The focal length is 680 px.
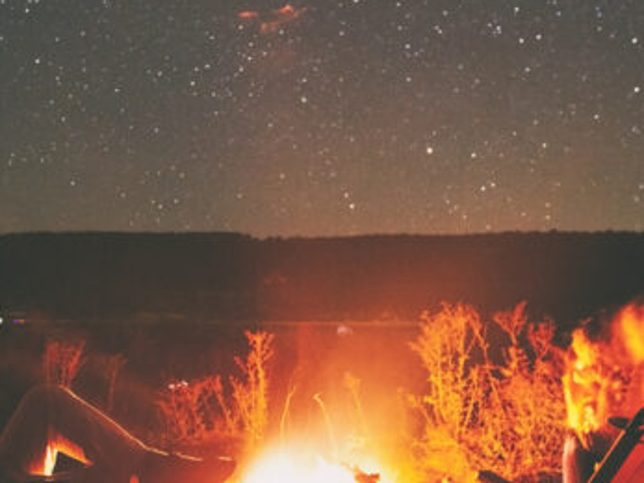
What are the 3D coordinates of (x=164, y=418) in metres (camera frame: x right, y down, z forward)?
(-2.42, 2.67, 10.32)

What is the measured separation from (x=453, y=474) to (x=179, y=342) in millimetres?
14672

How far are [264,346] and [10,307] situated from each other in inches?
871

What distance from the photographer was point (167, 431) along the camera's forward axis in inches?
364

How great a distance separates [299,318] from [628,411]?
74.7ft

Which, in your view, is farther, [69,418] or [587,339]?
[587,339]

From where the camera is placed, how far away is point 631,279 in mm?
29386

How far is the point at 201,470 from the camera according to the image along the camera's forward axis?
2839 mm

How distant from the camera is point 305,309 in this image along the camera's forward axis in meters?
29.4

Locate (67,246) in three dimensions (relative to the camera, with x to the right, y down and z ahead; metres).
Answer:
(-13.65, 0.19, 35.42)

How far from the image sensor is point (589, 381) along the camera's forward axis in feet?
14.9

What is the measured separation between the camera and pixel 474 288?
3108 cm

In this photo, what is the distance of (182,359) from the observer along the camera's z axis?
59.2 feet

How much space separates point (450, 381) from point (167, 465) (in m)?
4.48

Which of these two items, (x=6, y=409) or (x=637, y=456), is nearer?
(x=637, y=456)

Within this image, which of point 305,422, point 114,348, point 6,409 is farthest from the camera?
point 114,348

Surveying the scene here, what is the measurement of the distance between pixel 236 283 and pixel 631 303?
30591 millimetres

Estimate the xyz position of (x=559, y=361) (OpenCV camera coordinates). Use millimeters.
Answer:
(2488, 1245, 7446)

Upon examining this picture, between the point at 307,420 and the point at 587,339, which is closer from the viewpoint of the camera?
the point at 587,339

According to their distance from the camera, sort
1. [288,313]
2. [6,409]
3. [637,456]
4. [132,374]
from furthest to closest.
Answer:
1. [288,313]
2. [132,374]
3. [6,409]
4. [637,456]

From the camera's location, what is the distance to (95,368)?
42.9 feet

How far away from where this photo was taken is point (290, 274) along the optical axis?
35706mm

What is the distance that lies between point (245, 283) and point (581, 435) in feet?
100
